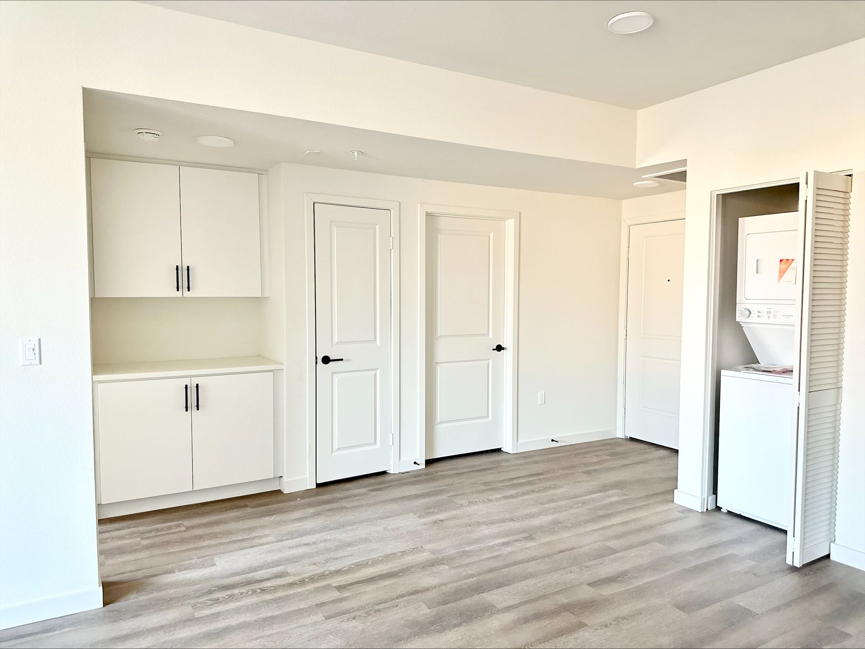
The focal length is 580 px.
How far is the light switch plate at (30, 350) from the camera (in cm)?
241.8
